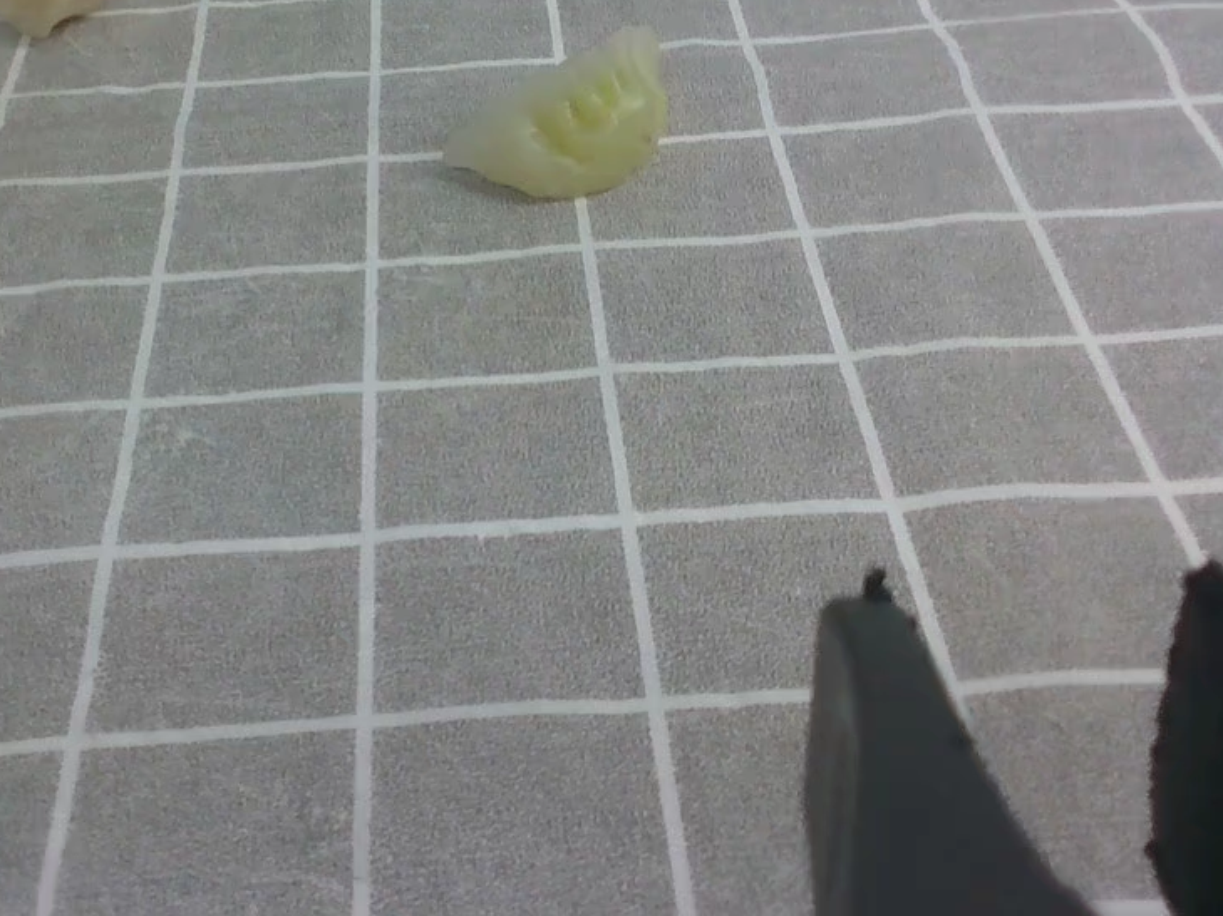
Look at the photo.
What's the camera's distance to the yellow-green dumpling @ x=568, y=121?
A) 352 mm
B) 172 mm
A

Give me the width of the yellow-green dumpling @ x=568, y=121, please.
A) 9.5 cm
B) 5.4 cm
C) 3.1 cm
C

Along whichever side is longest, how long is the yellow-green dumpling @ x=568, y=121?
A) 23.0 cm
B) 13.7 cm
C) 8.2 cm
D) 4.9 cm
D

